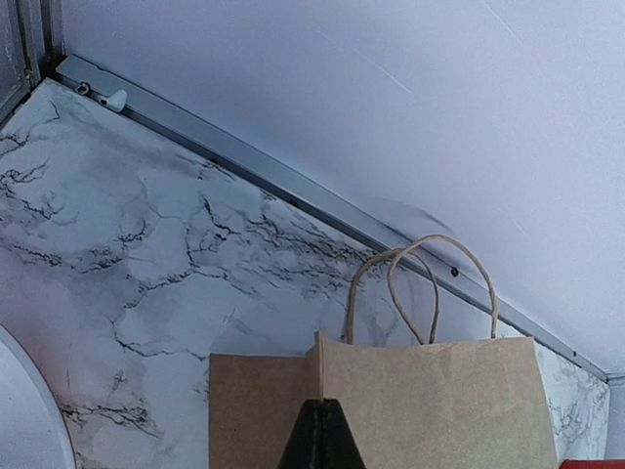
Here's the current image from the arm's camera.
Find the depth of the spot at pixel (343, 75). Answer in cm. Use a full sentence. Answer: The spot at pixel (343, 75) lies at roughly 17.1cm from the camera.
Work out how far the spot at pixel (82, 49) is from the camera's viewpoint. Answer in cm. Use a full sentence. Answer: Seen from the camera, the spot at pixel (82, 49) lies at a depth of 17.9cm.
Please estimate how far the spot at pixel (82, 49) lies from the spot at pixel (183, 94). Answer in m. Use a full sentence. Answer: In the real scene, the spot at pixel (82, 49) and the spot at pixel (183, 94) are separated by 0.099m, point to point.
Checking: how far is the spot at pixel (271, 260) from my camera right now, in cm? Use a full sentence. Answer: The z-distance from the camera to the spot at pixel (271, 260) is 20.9cm.
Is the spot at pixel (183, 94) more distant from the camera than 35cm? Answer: no
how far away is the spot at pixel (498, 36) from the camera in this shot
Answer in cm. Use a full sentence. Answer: The range from the camera to the spot at pixel (498, 36) is 12.3cm.
